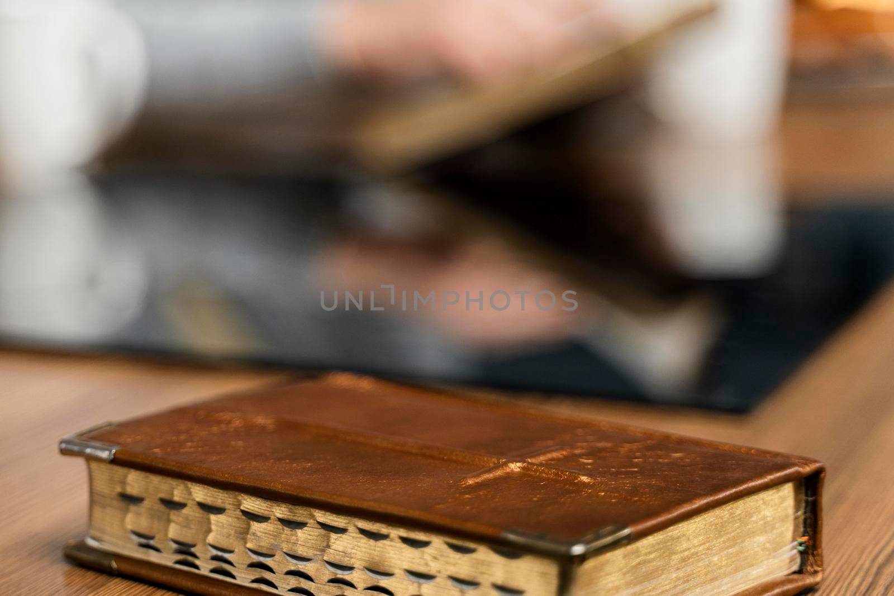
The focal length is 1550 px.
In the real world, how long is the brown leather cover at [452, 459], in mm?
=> ~188 millimeters.
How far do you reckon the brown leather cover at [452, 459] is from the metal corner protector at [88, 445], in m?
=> ~0.101 meters.
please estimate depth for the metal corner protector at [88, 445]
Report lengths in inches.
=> ~16.6 inches.
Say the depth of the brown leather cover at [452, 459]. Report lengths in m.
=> ~0.401 meters.
